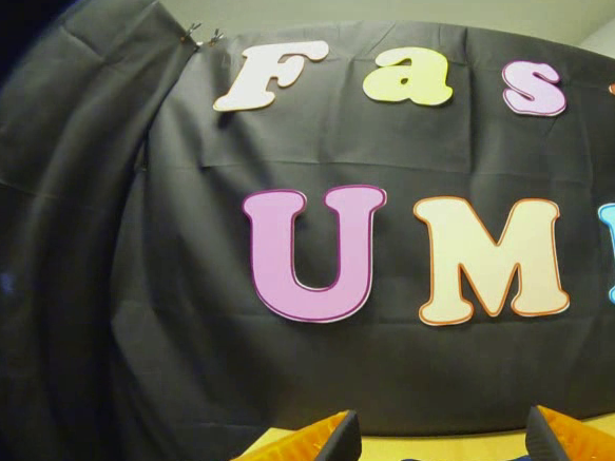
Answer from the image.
1. Can you tell how far the surface at (475, 157) is from the camera (m)?
0.677
2. please estimate depth for the surface at (369, 409)
Answer in m.
0.633
3. So how far away from us is the surface at (319, 43) in this picture (m)?
0.914
4. What's the z-distance of the surface at (206, 279) from the camera (m)?
0.788
5. how far away is the surface at (580, 337) from the camera in this shot
Answer in m.
0.517
